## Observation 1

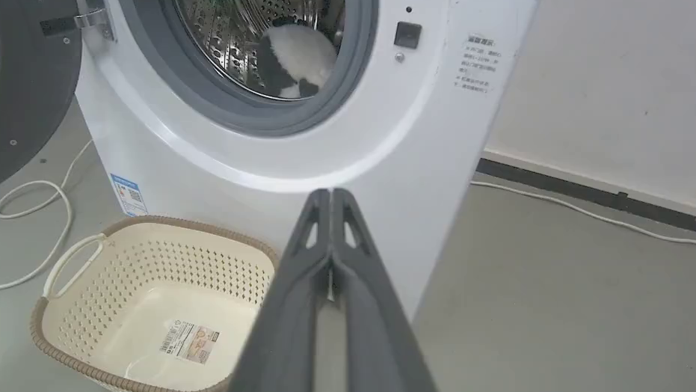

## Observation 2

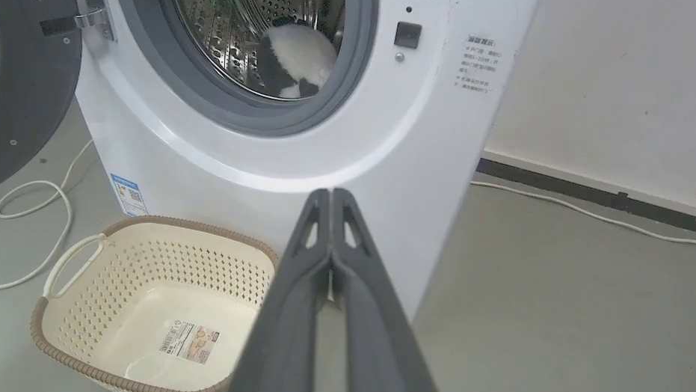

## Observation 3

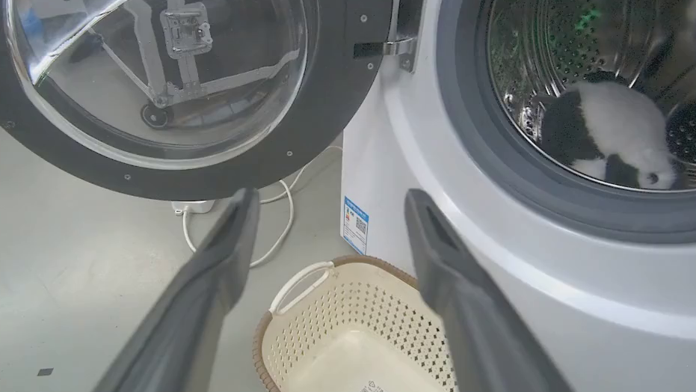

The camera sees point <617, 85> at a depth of 512mm.
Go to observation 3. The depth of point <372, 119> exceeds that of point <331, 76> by 105mm.
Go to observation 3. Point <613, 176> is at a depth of 493mm.
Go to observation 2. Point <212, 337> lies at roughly 589mm from the camera.
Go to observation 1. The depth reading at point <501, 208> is 897mm.
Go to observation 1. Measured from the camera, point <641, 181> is 855mm away.
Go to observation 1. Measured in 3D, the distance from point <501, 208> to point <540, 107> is 246mm.
